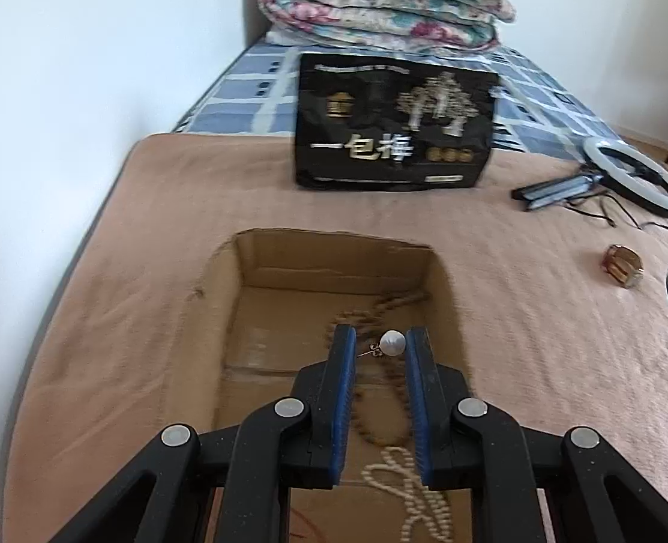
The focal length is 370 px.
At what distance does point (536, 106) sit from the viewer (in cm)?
73.1

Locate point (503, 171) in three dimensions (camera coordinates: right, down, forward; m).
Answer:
(0.239, -0.141, 0.473)

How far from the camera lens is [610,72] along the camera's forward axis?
125.5 cm

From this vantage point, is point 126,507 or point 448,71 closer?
point 126,507

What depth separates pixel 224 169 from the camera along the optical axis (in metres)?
0.437

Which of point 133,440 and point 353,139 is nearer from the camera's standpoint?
point 133,440

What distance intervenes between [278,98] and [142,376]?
558 mm

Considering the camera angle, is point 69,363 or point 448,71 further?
point 448,71

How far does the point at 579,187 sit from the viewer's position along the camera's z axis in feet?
1.446

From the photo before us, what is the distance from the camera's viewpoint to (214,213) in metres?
0.384

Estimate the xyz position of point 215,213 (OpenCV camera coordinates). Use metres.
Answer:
(-0.129, -0.060, 0.384)

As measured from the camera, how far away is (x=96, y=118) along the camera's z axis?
0.343m

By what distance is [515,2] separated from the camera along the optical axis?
1101 millimetres

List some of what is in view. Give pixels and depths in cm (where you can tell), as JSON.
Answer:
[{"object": "box", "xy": [327, 248], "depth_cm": 28.7}, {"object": "tiny earring", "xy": [389, 343]}]

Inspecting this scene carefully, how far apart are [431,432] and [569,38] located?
1852 millimetres

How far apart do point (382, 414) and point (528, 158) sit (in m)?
0.464

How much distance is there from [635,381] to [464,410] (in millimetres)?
316

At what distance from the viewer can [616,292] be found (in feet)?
1.080
